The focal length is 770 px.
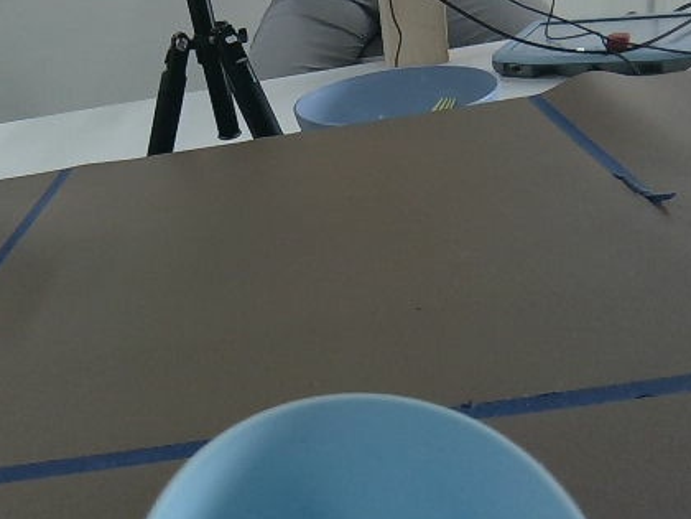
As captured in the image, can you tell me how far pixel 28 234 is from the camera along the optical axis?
528 mm

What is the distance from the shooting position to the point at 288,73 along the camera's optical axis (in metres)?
1.404

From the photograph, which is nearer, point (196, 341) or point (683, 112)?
point (196, 341)

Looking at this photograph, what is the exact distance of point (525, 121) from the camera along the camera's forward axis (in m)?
0.598

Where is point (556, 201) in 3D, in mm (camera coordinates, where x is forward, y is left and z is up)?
(459, -124, 34)

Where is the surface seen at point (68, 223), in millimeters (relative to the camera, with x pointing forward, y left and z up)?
(540, 198, 26)

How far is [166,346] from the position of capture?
1.215 feet

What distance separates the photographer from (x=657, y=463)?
0.261 m

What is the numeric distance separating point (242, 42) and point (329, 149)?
16.1cm

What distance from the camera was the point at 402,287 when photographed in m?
0.393

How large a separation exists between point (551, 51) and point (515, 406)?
86.3 cm

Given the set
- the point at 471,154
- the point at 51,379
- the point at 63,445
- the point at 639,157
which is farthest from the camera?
the point at 471,154

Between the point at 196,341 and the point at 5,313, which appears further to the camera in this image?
the point at 5,313

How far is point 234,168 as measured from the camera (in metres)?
0.591

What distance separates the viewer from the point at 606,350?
32.2cm

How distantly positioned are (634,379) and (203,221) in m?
0.298

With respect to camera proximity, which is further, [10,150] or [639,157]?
[10,150]

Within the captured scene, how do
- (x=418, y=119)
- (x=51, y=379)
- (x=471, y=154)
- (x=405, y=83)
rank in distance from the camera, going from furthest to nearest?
(x=405, y=83) > (x=418, y=119) > (x=471, y=154) > (x=51, y=379)

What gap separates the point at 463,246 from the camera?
0.424 meters

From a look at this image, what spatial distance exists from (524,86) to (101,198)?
66.2cm

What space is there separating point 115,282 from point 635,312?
28.0 cm

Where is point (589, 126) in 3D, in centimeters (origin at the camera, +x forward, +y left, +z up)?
(56.6, -17.6, 9.6)

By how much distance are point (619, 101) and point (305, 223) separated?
0.928ft
